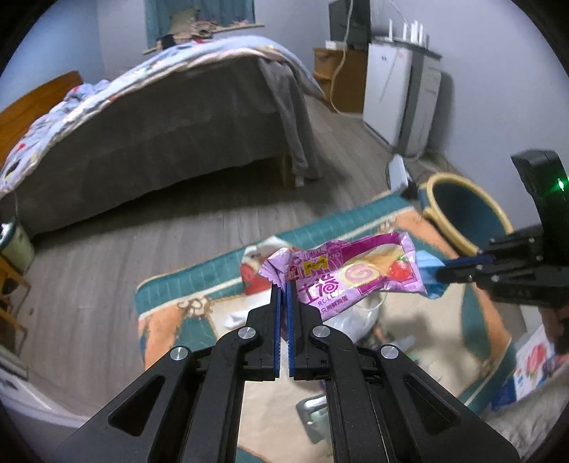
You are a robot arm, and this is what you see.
If I'm looking through this camera, how far away is the bed near (142, 118)? Roughly is fine.
=> 50 cm.
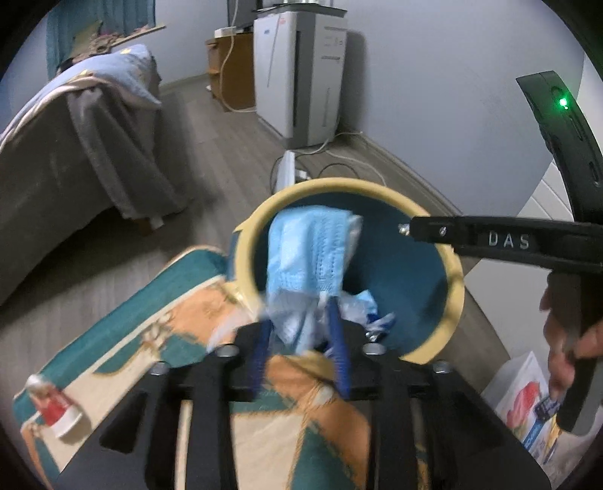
If I'm looking through this camera, how far away is the point at (184, 375)? Roughly is fine.
=> 7 cm.
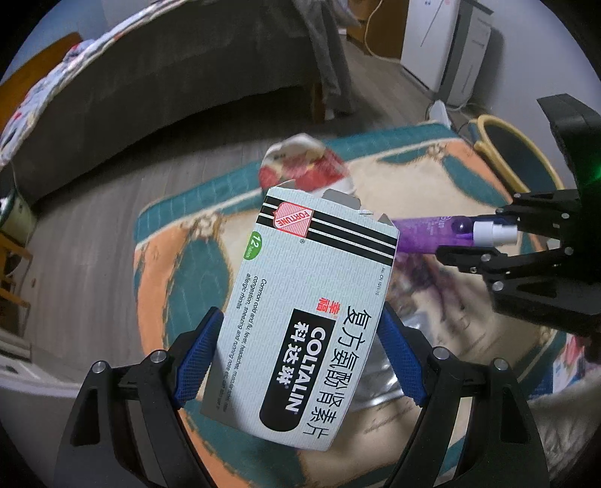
If I'm looking through this camera, how far away is the point at (327, 118)? Roughly is fine.
=> 67 cm.
